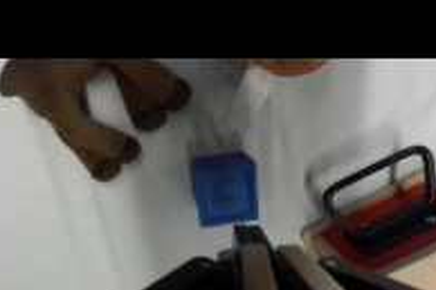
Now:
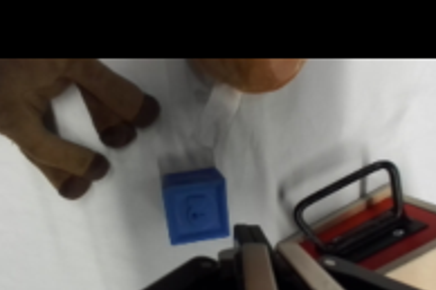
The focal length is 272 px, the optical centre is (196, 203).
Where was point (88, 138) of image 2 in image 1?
[121, 121]
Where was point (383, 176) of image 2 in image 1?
[416, 161]
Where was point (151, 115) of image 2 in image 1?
[182, 99]
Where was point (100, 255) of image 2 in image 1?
[128, 237]
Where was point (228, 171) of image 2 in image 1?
[258, 156]
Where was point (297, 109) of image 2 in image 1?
[329, 92]
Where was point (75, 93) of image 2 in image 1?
[109, 76]
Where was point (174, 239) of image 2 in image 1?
[203, 222]
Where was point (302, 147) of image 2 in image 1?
[332, 132]
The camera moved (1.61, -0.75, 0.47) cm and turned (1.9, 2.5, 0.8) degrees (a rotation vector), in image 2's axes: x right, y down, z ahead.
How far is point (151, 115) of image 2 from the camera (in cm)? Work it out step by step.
Match in image 1: (182, 99)
Lens distortion: small
Corrected for the turn = (182, 99) rotated by (-1.9, -2.5, -0.8) degrees = (169, 109)
Disparity in x = 169 − 151 = 18 px
Pixels from centre = 169 − 196 = -27 px
Depth = (focal length × move right − pixels from centre × move ahead) ÷ disparity = (272 × 1.61 − (-27) × 0.47) ÷ 18 = (437.92 − (-12.69)) ÷ 18 = 450.61 ÷ 18 = 25.0 cm
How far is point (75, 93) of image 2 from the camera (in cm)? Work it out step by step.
Match in image 1: (109, 76)
Lens distortion: small
Corrected for the turn = (109, 76) rotated by (-1.9, -2.5, -0.8) degrees = (95, 86)
Disparity in x = 95 − 75 = 20 px
Pixels from centre = 95 − 196 = -101 px
Depth = (focal length × move right − pixels from centre × move ahead) ÷ disparity = (272 × 1.61 − (-101) × 0.47) ÷ 20 = (437.92 − (-47.47)) ÷ 20 = 485.39 ÷ 20 = 24.3 cm
